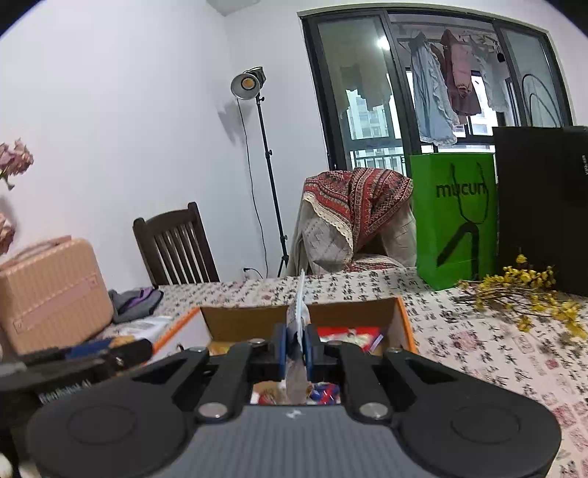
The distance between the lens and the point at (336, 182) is 117.6 cm.
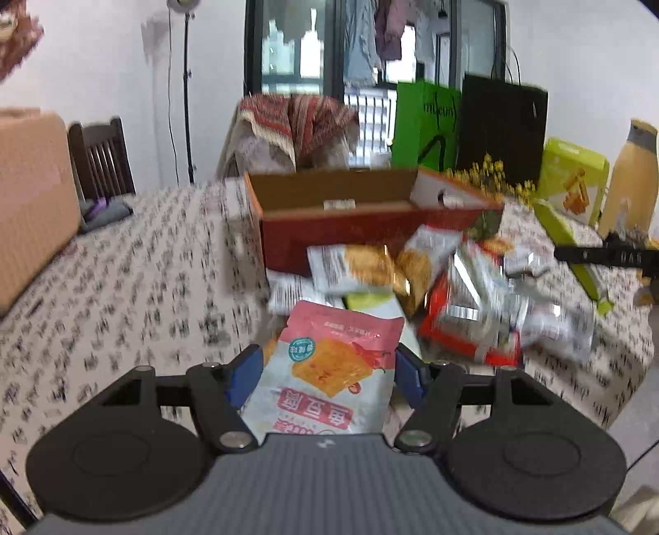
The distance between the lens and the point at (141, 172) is 130.7 cm.
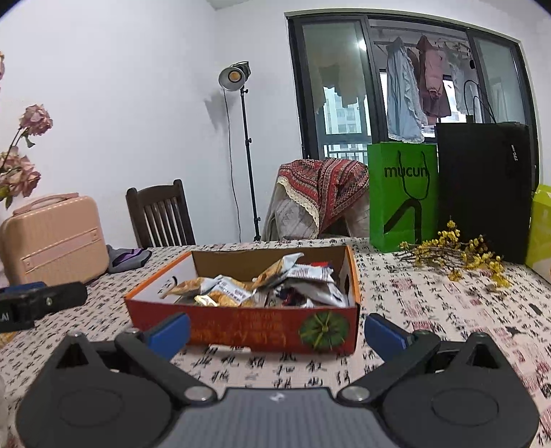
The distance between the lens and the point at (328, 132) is 216.4 cm.
